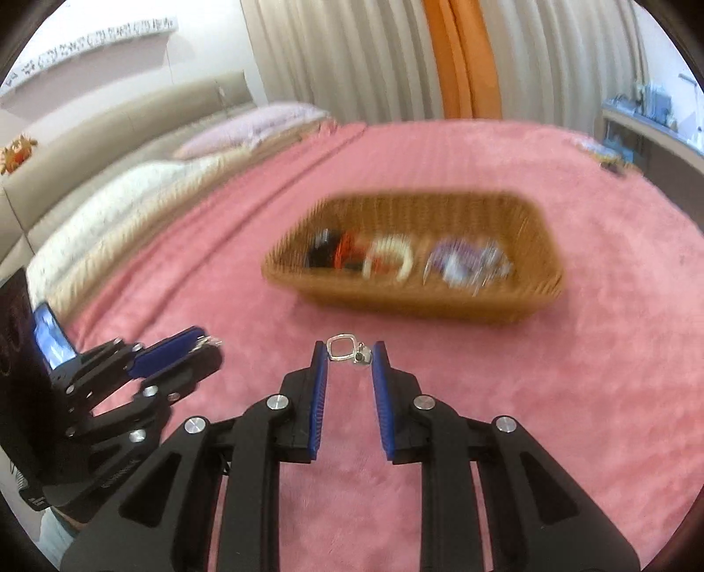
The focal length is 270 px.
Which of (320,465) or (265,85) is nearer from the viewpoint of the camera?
(320,465)

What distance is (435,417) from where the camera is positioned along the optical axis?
7.2 cm

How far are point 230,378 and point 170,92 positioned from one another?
1.530m

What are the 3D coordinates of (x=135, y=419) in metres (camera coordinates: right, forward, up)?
(-0.102, 0.086, -0.064)

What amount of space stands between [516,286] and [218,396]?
316 mm

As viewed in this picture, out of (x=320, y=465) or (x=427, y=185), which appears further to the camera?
(x=427, y=185)

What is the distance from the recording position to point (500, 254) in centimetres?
26.2

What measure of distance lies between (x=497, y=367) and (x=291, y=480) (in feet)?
0.603

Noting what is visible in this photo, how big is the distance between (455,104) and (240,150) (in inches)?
59.58

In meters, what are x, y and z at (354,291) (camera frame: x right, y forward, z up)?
(0.003, 0.221, -0.005)

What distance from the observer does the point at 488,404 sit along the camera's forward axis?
0.172 meters

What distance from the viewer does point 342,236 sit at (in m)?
0.301

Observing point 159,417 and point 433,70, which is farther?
point 433,70

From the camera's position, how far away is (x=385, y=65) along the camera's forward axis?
140.0cm

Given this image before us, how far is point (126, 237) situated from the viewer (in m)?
0.459

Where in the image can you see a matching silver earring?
(346,349)

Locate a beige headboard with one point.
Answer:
[110, 118]

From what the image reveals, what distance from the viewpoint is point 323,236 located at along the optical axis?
0.301 meters

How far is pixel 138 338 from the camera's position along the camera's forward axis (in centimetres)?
32.3
